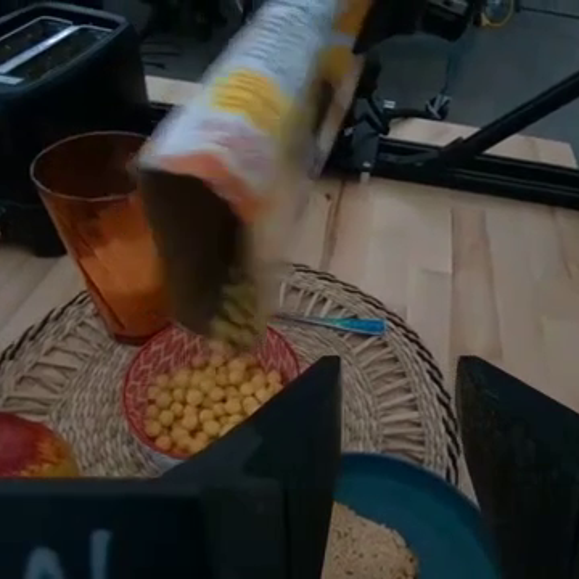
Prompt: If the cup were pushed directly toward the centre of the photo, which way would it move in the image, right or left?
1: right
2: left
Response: 1

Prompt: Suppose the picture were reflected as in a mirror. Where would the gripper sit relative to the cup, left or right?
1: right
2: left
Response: 2

